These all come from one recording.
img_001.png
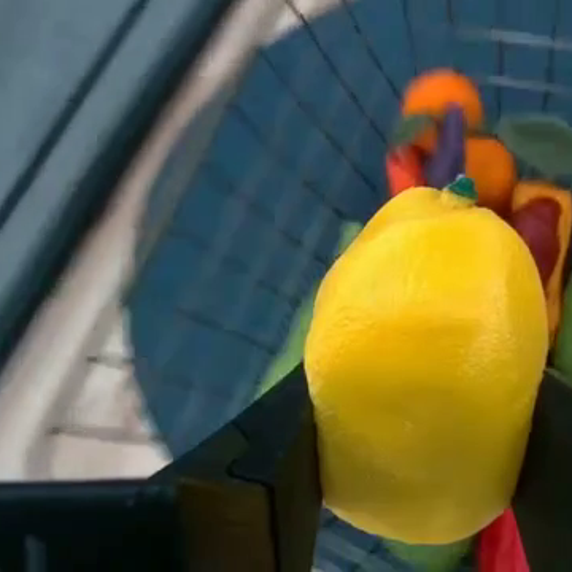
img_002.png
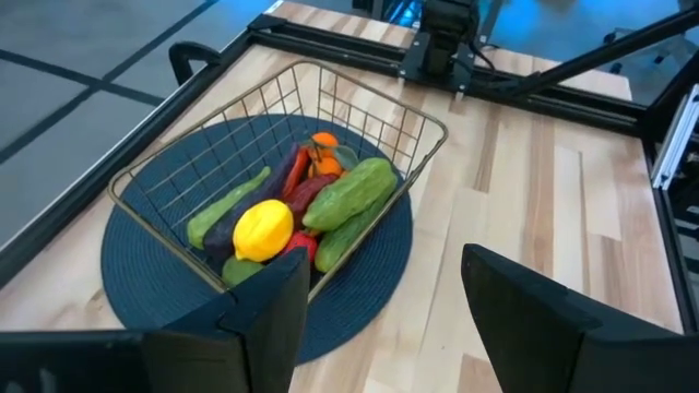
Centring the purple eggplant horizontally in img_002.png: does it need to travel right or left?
right

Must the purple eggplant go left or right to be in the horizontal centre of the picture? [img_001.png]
left

